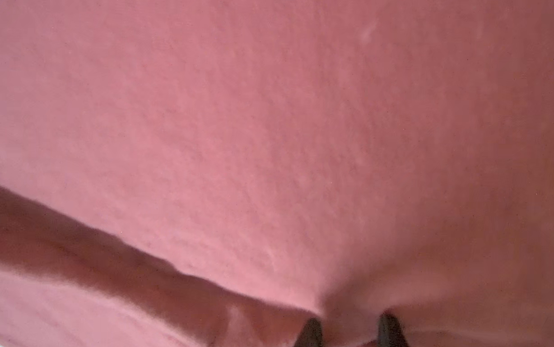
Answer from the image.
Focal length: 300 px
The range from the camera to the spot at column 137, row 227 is 0.115 m.
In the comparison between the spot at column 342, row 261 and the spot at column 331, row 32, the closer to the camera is the spot at column 331, row 32.
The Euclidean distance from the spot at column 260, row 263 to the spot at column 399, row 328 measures 0.046 m.
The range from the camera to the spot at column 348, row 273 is 0.087 m.
